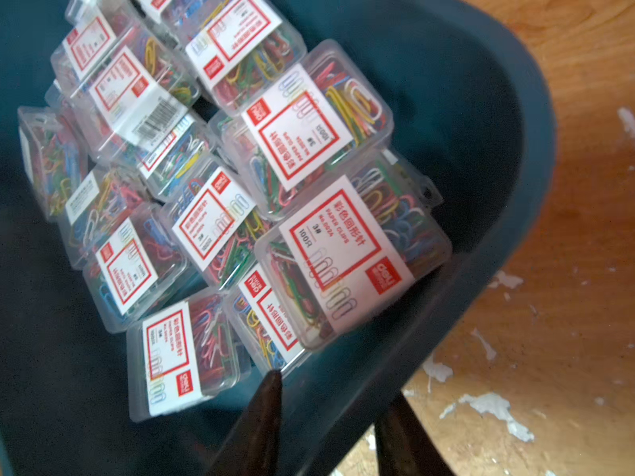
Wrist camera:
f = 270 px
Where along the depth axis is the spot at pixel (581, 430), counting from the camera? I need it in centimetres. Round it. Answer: Looks like 11 cm.
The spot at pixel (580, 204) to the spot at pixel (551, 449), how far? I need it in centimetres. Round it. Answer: Around 11 cm, point to point.
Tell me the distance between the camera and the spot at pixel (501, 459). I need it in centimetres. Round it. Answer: It's roughly 12 cm from the lens.
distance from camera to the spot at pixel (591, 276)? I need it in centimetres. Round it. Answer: Roughly 12 cm.
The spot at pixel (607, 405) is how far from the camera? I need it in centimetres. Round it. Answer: It's roughly 11 cm from the lens.
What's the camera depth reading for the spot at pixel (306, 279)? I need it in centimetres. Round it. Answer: Roughly 11 cm.
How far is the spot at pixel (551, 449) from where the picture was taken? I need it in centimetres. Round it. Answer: That's 12 cm.
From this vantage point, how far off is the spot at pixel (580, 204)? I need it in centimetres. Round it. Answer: Roughly 12 cm from the viewpoint.
